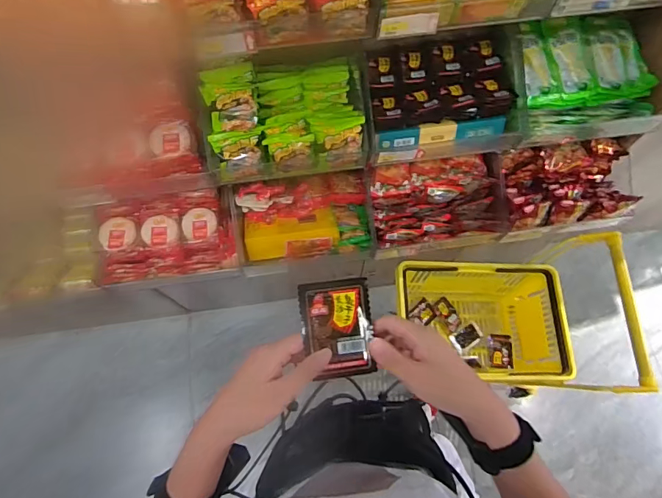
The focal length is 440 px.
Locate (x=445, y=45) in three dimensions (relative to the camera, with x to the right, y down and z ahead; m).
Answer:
(0.238, -0.423, 0.919)

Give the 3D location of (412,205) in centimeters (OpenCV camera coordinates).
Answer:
(18.7, -10.1, 101.8)

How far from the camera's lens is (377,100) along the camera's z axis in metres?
0.887

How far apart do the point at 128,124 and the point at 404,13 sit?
1.736 feet

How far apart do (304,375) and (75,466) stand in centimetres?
143.4

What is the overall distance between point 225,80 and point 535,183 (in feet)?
2.342

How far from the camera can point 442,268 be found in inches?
43.89

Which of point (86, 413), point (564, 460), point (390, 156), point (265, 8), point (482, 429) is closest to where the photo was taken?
point (482, 429)

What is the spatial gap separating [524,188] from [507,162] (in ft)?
0.281

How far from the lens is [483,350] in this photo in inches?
48.86

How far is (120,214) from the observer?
927 millimetres

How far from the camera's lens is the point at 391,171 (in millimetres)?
981

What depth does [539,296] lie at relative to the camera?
1.167 meters

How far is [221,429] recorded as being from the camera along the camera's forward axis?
0.404 meters

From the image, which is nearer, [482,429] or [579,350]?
[482,429]

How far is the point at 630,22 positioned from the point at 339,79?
0.633 m

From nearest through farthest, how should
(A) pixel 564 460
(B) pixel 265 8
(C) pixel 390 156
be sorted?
(B) pixel 265 8 → (C) pixel 390 156 → (A) pixel 564 460

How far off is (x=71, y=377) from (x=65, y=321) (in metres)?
0.245

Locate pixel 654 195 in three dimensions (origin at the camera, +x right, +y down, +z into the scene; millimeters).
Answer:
(971, -160, 1327)

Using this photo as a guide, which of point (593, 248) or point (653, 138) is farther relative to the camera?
point (593, 248)

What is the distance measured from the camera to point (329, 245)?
1.031m

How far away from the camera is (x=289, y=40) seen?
734 millimetres

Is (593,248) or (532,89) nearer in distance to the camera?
(532,89)
